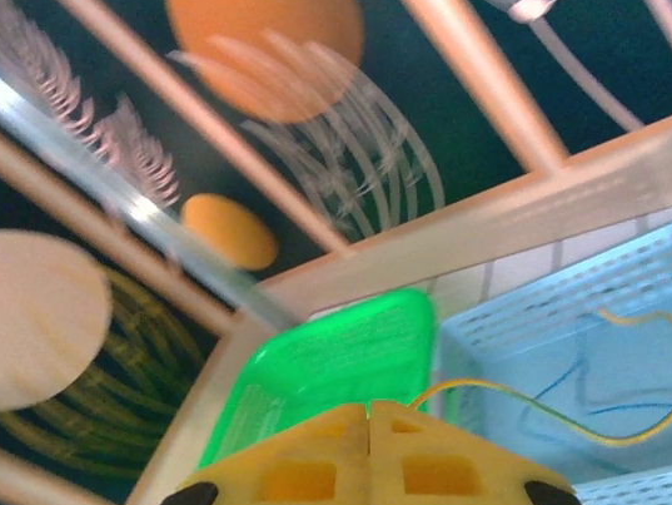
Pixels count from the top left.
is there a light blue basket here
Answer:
Yes
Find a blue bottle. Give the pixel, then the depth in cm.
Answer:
This photo doesn't show any blue bottle.
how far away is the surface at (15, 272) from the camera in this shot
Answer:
From the viewpoint of this photo, the surface at (15, 272) is 72.8 centimeters away.
